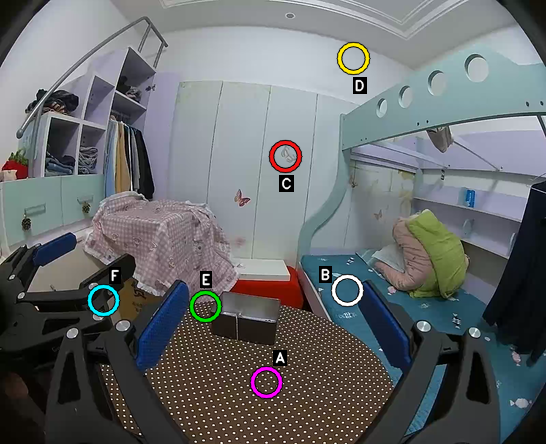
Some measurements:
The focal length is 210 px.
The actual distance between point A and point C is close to 155 cm.
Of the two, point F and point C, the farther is point C.
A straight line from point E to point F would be 48 cm long.
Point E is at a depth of 52 cm.
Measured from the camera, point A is 30 cm away.
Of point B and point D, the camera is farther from point D.
